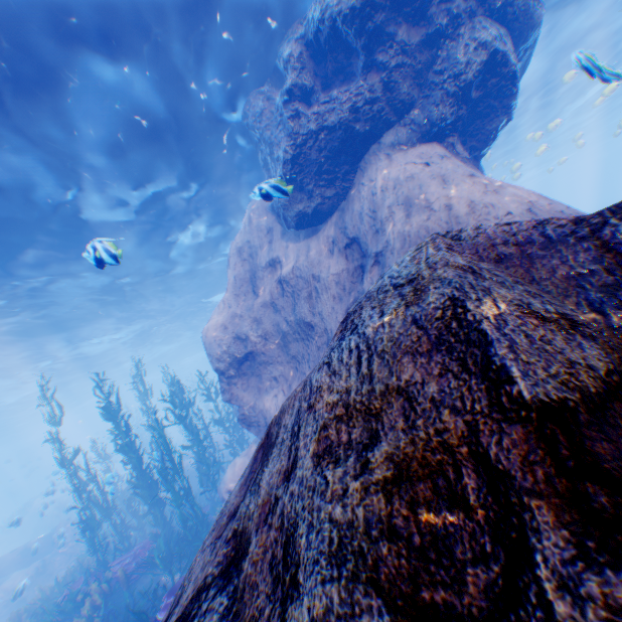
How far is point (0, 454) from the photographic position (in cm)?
6456

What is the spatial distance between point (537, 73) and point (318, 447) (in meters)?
24.3

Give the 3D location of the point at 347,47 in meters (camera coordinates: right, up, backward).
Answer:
(0.80, 5.72, -7.06)

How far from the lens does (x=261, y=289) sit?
10203mm

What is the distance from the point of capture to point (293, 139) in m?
7.85

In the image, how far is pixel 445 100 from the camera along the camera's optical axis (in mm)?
6902

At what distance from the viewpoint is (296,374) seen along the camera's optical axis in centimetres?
902

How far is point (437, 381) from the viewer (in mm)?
1313

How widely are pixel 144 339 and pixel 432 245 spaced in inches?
1352

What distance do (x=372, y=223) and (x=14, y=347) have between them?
73.8ft

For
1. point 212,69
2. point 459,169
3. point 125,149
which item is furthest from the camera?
point 125,149

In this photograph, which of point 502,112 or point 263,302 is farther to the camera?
point 263,302

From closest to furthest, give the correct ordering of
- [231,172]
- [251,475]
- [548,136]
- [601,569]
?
[601,569], [251,475], [231,172], [548,136]

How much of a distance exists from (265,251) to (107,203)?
596cm

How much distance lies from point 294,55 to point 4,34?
547 centimetres

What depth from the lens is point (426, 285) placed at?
172 centimetres

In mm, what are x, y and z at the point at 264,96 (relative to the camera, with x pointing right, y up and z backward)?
(-1338, 6129, -9233)

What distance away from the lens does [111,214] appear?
38.7 feet

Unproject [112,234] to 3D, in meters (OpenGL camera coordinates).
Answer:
(-8.01, 3.10, -12.92)

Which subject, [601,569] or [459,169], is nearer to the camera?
[601,569]

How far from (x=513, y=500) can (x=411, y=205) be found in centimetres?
622

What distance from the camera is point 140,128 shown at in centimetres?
897

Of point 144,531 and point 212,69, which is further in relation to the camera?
point 144,531
